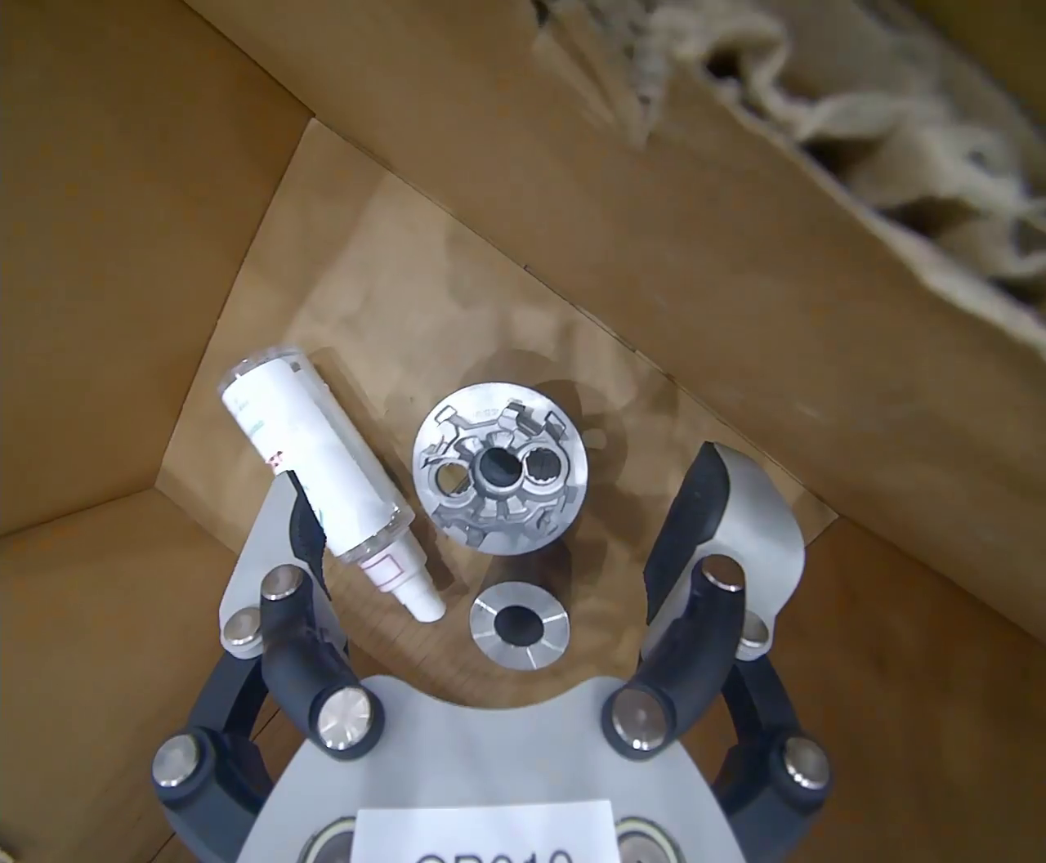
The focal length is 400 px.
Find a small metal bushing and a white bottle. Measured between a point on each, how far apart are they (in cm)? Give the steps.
Small metal bushing: pixel (519, 624), depth ≈ 14.6 cm
White bottle: pixel (319, 466), depth ≈ 15.7 cm
Offset in the image plane ≈ 9.9 cm
Depth offset = 15.7 - 14.6 = 1.1 cm
Total distance = sqrt(offset in the image plane^2 + depth offset^2) = sqrt(9.9^2 + 1.1^2) = 10.0 cm
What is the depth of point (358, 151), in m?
0.16
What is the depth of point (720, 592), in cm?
7.1
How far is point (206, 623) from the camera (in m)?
0.18
